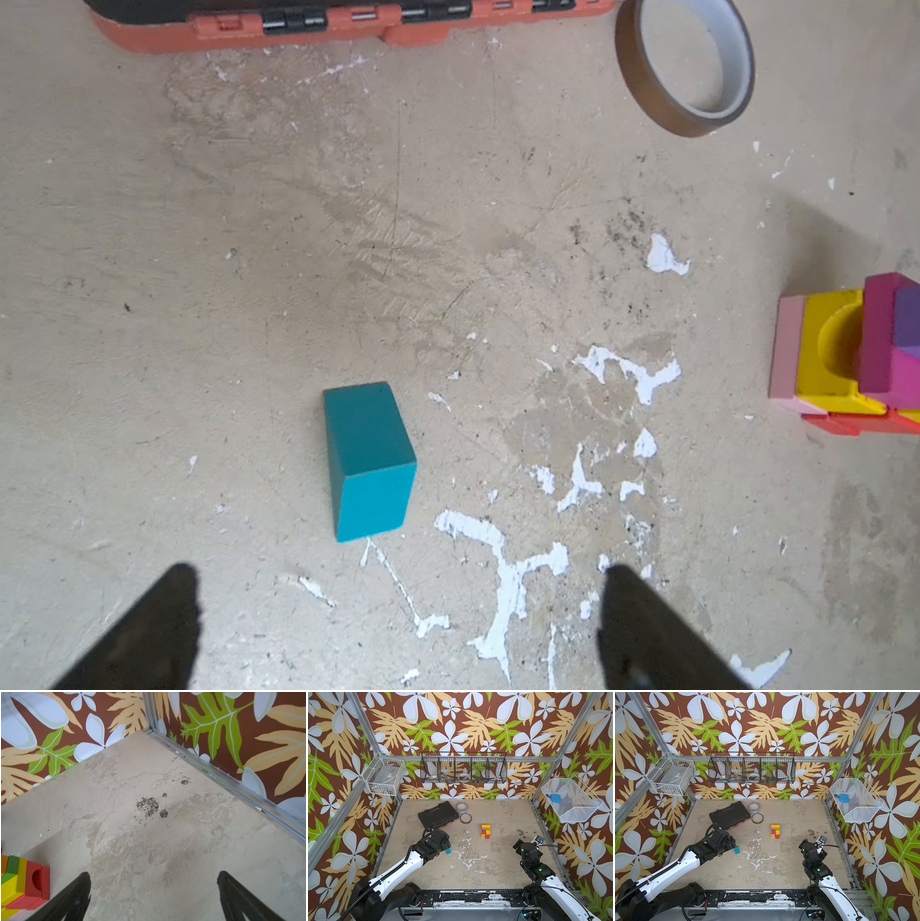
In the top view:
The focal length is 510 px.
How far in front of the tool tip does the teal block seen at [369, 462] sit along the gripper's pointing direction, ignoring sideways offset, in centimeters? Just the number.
8.8
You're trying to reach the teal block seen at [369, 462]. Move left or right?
left
